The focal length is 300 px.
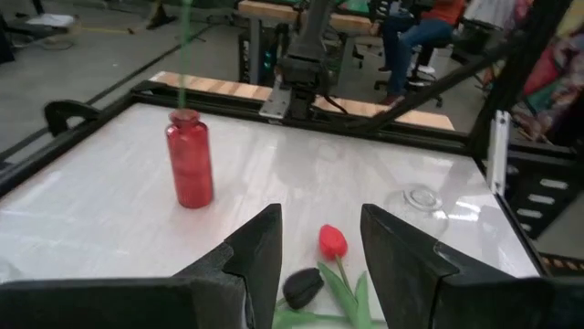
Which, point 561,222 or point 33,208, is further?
point 561,222

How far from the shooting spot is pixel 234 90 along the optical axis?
72.7cm

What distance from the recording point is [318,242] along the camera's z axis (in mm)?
387

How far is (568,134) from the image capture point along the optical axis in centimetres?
218.7

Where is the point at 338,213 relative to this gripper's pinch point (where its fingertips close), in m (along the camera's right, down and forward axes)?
(0.053, 0.048, 0.324)

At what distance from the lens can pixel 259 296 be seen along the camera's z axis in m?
0.070

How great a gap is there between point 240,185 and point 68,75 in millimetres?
2901

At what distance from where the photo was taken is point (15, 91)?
2.222 metres

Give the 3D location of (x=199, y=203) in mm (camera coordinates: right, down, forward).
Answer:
(-133, 50, 410)

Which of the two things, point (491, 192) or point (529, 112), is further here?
point (529, 112)

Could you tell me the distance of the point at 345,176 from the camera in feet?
1.659

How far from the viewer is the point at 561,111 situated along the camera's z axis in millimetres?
2130

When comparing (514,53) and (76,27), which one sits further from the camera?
(76,27)

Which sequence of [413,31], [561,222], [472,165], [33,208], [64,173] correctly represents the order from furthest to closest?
1. [413,31]
2. [561,222]
3. [472,165]
4. [64,173]
5. [33,208]

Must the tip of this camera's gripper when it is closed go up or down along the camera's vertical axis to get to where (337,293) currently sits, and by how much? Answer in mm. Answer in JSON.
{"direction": "down", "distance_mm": 120}

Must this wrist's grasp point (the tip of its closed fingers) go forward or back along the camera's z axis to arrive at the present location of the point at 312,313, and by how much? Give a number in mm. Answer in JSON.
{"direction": "forward", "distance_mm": 197}

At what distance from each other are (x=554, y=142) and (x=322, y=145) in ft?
8.400

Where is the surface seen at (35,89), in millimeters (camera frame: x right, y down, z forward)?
(-2033, -612, 2289)

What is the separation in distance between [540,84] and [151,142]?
304.3cm

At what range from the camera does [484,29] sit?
3.378 metres

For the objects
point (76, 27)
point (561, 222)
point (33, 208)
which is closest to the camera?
point (33, 208)

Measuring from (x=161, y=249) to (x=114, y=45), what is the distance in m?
3.652

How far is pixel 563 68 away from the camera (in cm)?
220.8

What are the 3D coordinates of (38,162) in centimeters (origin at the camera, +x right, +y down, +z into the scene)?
(-38.4, -0.8, 43.8)

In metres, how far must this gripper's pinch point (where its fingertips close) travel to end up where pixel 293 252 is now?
0.275

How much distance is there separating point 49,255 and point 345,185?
0.400 metres

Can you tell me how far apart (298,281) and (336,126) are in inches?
14.64
